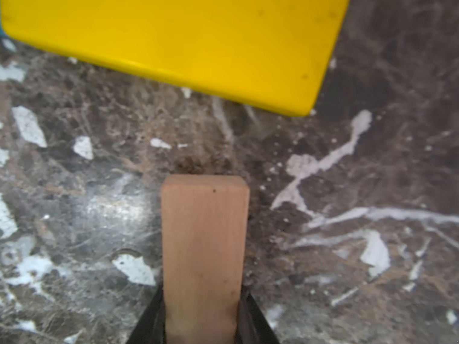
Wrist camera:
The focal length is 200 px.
From fingertips to the tan block at (204, 245), what's the distance?
roughly 0.039 m
